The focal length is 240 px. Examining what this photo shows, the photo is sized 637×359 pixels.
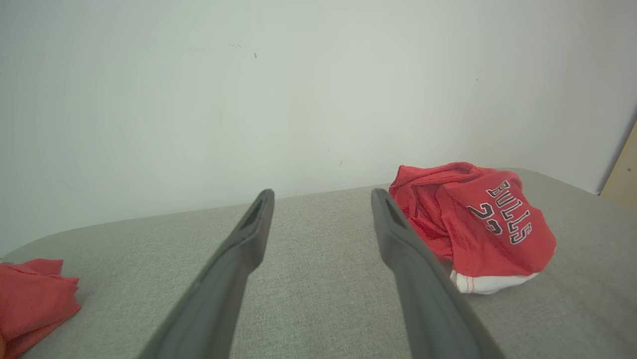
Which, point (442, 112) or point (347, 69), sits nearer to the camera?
point (347, 69)

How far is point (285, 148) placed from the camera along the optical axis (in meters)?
0.57

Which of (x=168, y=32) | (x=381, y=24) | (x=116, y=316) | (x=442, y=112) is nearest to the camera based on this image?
(x=116, y=316)

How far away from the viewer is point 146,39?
1.387 ft

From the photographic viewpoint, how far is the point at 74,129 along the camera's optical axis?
1.463 ft

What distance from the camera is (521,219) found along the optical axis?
0.728 feet

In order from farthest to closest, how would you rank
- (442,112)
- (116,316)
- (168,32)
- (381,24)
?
(442,112) > (381,24) > (168,32) > (116,316)

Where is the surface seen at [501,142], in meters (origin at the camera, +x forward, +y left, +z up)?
(0.735, -0.573, 0.147)

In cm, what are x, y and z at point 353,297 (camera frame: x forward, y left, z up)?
(24.0, -3.4, -10.8)

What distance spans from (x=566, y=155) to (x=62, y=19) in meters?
1.44

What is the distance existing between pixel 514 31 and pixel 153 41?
0.86m

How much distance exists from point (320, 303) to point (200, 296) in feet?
0.64

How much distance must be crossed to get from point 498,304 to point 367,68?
50.9 cm

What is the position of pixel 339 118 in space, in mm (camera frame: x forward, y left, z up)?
(576, -49, 171)

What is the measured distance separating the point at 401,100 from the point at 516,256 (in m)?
0.47

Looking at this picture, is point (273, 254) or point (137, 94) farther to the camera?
point (137, 94)

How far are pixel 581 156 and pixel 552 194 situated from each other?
0.72 m

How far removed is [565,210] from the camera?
38.2 cm

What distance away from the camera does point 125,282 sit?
0.26 m

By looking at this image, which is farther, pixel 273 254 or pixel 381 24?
pixel 381 24

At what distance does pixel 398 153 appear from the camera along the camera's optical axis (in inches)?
25.84

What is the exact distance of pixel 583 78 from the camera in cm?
72.4

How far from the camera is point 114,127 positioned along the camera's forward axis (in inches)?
18.22
